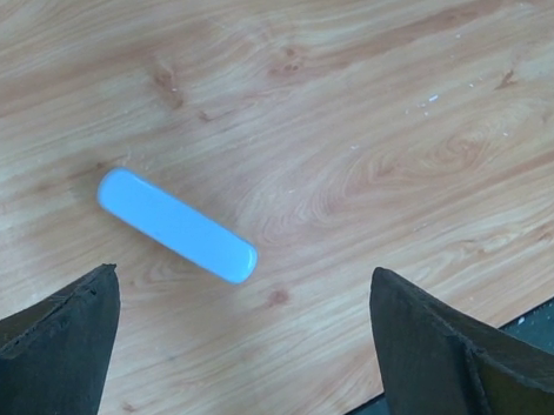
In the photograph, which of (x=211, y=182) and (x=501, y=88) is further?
(x=501, y=88)

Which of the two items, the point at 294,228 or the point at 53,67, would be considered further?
the point at 294,228

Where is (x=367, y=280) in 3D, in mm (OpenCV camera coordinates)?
(71, 58, 405)

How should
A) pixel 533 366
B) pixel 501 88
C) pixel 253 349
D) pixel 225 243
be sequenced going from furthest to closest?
pixel 501 88
pixel 253 349
pixel 225 243
pixel 533 366

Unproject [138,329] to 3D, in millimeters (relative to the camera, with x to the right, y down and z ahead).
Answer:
(-96, 84, 343)

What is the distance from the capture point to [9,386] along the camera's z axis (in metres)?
0.077

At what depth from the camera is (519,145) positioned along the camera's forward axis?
0.446 metres

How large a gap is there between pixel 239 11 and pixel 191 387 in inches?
10.48

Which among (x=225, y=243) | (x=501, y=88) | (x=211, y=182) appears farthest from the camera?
(x=501, y=88)

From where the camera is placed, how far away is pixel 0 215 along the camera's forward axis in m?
0.305

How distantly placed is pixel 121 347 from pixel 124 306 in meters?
0.029

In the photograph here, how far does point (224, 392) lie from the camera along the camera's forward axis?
0.370 m

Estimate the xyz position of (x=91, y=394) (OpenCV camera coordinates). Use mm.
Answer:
(-45, 45, 118)

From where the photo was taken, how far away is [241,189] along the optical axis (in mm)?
360

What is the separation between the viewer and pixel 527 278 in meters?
0.464

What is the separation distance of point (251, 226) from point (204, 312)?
0.229 feet

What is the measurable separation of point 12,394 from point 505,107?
443 millimetres

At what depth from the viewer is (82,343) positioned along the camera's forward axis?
0.111 m

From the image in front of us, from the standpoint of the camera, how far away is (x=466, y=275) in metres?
0.440

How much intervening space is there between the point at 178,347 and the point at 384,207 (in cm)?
18.9

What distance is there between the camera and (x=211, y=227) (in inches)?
12.01

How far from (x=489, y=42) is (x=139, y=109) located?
11.35 inches

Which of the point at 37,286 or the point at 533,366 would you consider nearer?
the point at 533,366
